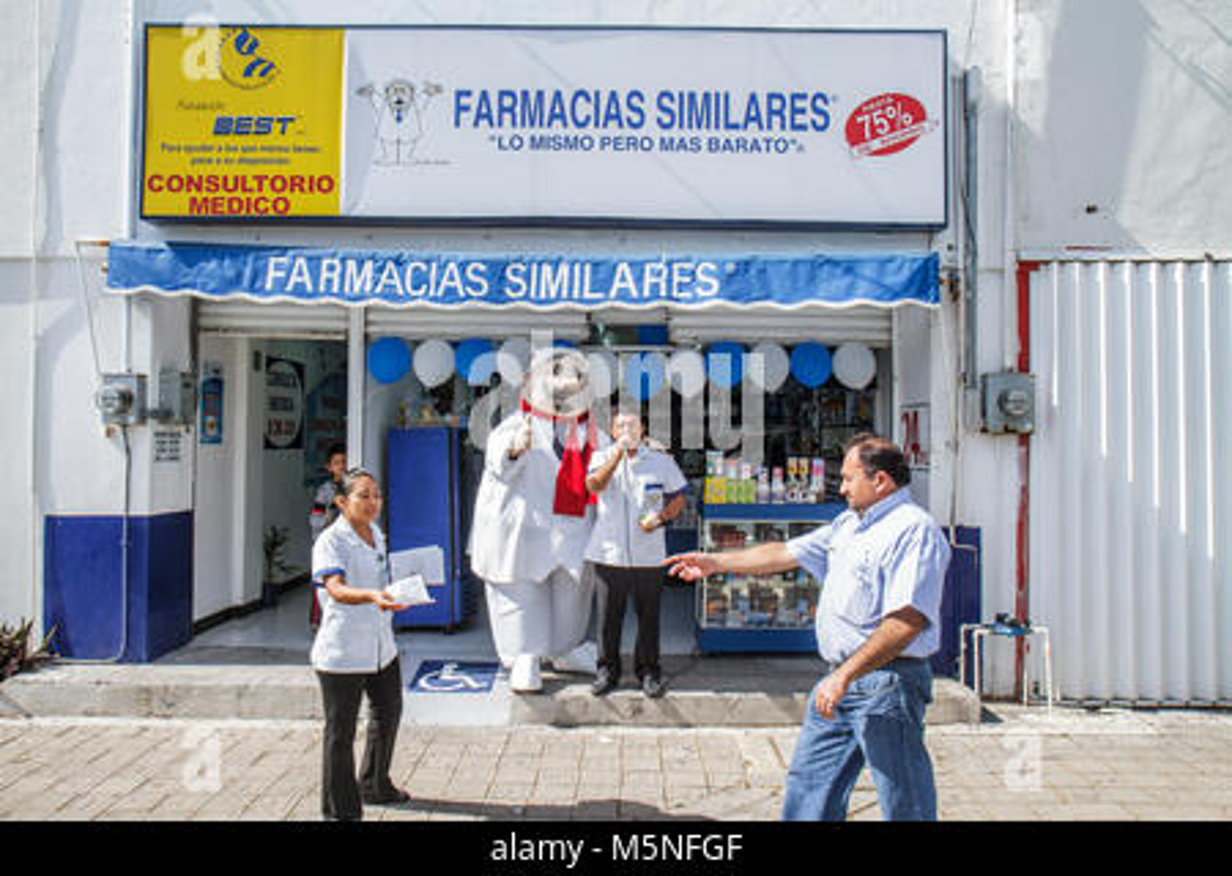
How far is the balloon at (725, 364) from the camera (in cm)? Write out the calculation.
Edges: (728, 341), (728, 388)
Real size ≈ 35.8 cm
Apparent size = 388 − 341 = 47 px
Focal length ≈ 860 px
Depth = focal length × real size ÷ apparent size = 860 × 35.8 ÷ 47 = 655.1 cm
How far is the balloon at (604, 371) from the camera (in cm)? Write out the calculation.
Edges: (599, 349), (608, 397)
Real size ≈ 37.3 cm
Apparent size = √((608 − 599)² + (397 − 349)²) = 49 px
Depth = focal length × real size ÷ apparent size = 860 × 37.3 ÷ 49 = 654.7 cm
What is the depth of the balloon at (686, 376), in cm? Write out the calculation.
Edges: (685, 348), (685, 398)
Real size ≈ 37.8 cm
Apparent size = 398 − 348 = 50 px
Depth = focal length × real size ÷ apparent size = 860 × 37.8 ÷ 50 = 650.2 cm
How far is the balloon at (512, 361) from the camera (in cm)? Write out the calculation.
Edges: (514, 336), (514, 386)
Real size ≈ 37.5 cm
Apparent size = 386 − 336 = 50 px
Depth = focal length × real size ÷ apparent size = 860 × 37.5 ÷ 50 = 645.0 cm
